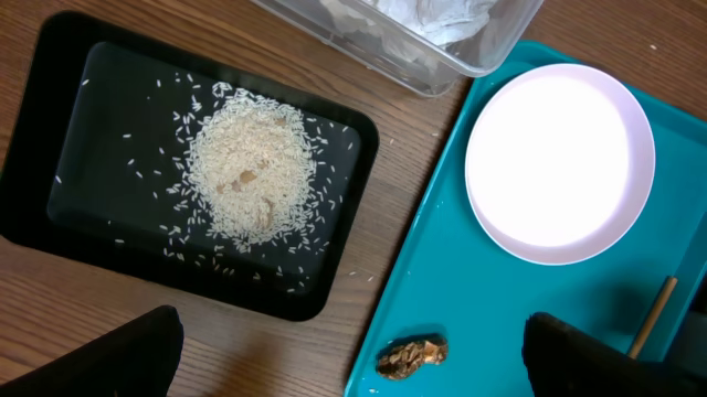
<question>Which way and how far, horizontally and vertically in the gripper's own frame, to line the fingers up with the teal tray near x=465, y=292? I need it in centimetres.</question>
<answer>Move the gripper 11.1 centimetres right and 16.8 centimetres down.</answer>
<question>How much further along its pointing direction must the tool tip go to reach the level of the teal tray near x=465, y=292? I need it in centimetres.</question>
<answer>20.8 centimetres forward.</answer>
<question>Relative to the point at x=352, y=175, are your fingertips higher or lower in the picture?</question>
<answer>In the picture, the fingertips appear lower than the point at x=352, y=175.</answer>
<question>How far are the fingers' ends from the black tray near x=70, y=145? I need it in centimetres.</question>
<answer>The black tray near x=70, y=145 is 33.6 centimetres away.</answer>
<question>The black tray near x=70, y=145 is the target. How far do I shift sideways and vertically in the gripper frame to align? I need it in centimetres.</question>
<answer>Move 24.7 centimetres left and 2.1 centimetres down.</answer>
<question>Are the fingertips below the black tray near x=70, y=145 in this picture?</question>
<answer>Yes.</answer>
